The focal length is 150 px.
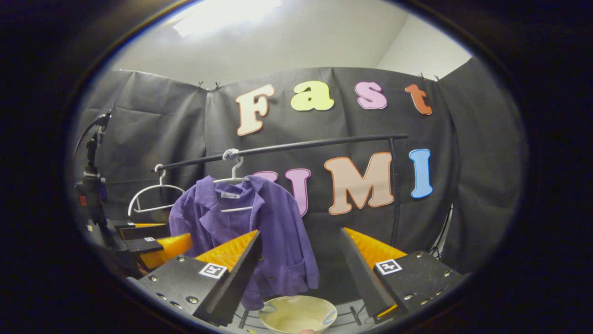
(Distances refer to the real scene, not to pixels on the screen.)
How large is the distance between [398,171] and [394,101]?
660 mm

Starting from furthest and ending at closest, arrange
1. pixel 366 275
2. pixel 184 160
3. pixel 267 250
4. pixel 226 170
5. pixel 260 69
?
pixel 260 69, pixel 226 170, pixel 184 160, pixel 267 250, pixel 366 275

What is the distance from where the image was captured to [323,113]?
750 millimetres

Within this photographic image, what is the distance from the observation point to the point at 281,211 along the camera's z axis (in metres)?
0.474

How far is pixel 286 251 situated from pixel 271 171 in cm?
44.1

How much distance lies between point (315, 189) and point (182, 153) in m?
0.713

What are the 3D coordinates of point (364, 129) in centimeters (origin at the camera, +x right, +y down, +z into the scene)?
(35.5, -22.1, 70.4)

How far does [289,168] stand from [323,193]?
0.214m

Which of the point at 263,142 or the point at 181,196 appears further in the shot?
the point at 263,142

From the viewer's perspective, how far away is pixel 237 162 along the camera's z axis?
408mm

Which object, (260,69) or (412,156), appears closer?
(412,156)

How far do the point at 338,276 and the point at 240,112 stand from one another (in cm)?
127.2

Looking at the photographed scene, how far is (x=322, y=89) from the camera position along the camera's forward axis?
769 mm

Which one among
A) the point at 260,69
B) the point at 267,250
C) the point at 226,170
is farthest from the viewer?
the point at 260,69

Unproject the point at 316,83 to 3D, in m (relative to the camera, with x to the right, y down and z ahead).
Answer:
(0.120, -0.579, 0.781)

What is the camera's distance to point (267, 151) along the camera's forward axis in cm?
40.0

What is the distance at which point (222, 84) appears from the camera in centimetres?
89.8

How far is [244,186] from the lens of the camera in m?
0.436

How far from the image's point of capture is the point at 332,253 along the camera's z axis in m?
0.670

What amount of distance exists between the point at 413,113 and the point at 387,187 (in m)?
0.564

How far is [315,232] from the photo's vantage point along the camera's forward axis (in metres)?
0.694

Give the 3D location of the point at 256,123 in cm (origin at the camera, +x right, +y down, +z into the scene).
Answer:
(-22.2, -27.5, 78.4)

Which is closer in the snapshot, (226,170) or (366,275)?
(366,275)
